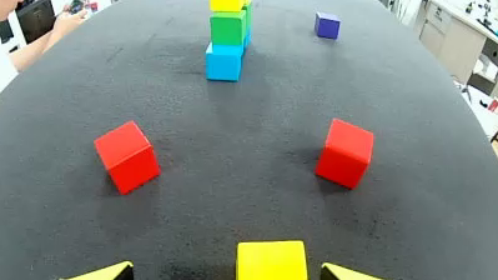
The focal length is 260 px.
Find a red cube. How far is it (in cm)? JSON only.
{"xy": [126, 151], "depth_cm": 15.0}
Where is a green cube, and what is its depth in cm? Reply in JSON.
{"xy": [229, 26], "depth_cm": 21.8}
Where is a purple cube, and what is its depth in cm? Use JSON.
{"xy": [328, 24], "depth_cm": 30.8}
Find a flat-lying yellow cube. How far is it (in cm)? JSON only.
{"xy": [270, 268], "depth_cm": 10.8}
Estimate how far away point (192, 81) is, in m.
0.247
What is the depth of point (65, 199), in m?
0.162
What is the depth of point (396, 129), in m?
0.204
